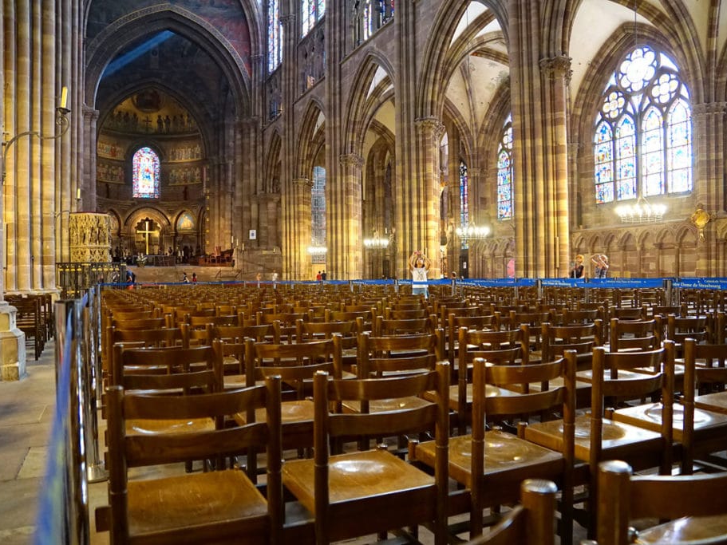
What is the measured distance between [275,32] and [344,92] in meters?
13.0

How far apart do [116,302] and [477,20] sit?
1948 cm

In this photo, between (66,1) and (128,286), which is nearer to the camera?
(66,1)

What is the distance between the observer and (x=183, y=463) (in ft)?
14.8

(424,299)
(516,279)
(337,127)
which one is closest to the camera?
(424,299)

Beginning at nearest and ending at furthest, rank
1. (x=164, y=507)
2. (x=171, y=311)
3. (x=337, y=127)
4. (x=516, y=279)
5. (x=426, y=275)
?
1. (x=164, y=507)
2. (x=171, y=311)
3. (x=516, y=279)
4. (x=426, y=275)
5. (x=337, y=127)

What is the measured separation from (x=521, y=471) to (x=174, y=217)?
55947 mm

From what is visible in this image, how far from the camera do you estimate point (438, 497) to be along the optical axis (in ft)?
8.55

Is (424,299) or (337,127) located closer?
(424,299)

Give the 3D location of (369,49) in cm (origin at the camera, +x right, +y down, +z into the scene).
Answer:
(25, -1020, 2784)

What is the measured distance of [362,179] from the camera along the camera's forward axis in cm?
4517

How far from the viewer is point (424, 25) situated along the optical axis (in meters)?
23.9

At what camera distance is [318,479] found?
2331 mm

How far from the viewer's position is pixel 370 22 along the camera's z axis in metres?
28.3

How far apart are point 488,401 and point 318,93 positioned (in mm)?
32805

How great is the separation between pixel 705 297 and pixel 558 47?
33.3ft

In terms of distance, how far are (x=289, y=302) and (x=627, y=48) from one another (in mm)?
24195

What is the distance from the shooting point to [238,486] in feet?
8.69

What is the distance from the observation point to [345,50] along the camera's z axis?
100ft

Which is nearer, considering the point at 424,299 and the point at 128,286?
the point at 424,299

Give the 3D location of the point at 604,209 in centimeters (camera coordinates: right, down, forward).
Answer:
(1159, -303, 2951)

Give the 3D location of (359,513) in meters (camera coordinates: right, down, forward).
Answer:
(-0.02, 0.98, 2.46)

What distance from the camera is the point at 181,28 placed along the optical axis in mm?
40324
